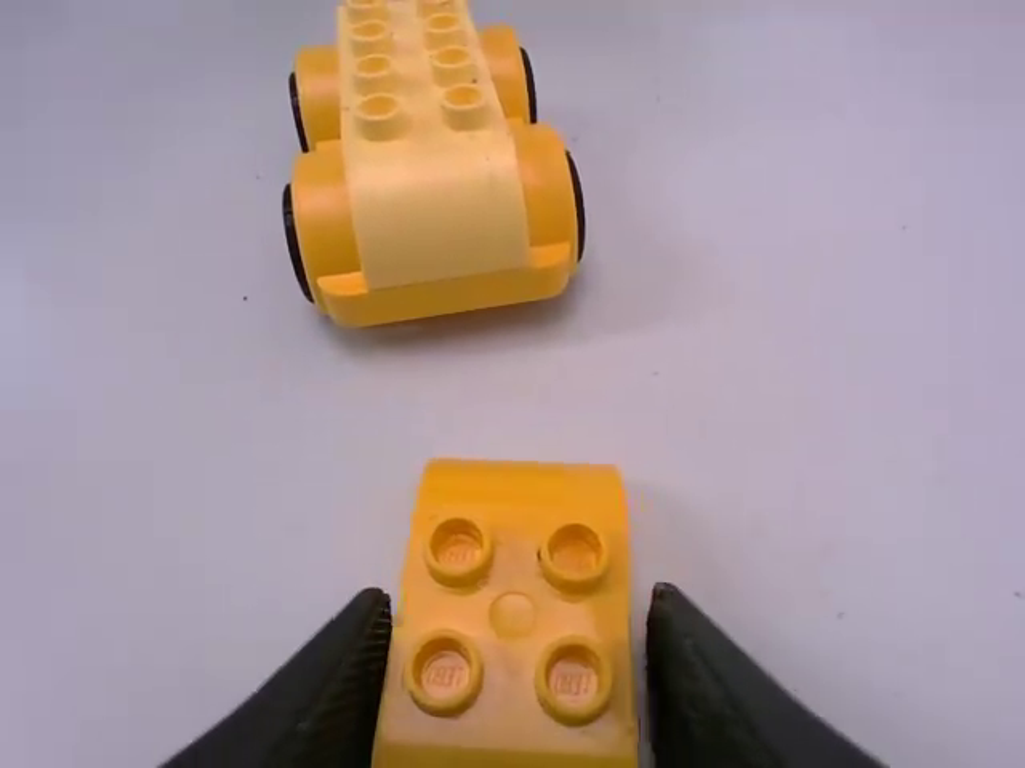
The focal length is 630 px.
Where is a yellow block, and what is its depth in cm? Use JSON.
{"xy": [510, 676], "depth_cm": 7.9}
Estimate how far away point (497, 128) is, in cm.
12.1
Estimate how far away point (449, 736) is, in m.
0.07
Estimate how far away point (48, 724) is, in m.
0.10
